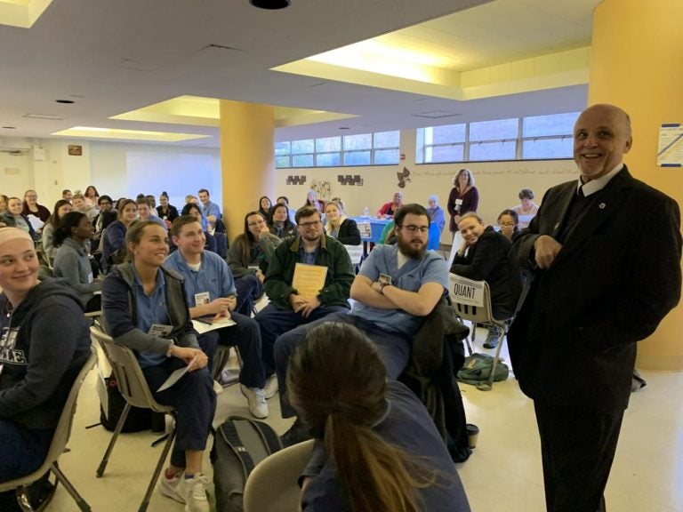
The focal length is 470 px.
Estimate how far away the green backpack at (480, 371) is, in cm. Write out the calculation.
Edges: (462, 366), (509, 375)
Physical span ≈ 35.5 cm
Span in the image = √((509 − 462)² + (375 − 366)²) = 48 px
Distance from the camera = focal length × physical span ÷ span in the image = 470 × 35.5 ÷ 48 = 347.6 cm
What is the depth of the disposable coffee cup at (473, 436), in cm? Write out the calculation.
Edges: (470, 423), (473, 449)
Physical span ≈ 14.4 cm
Span in the image = √((473 − 470)² + (449 − 423)²) = 26 px
Distance from the camera = focal length × physical span ÷ span in the image = 470 × 14.4 ÷ 26 = 260.3 cm
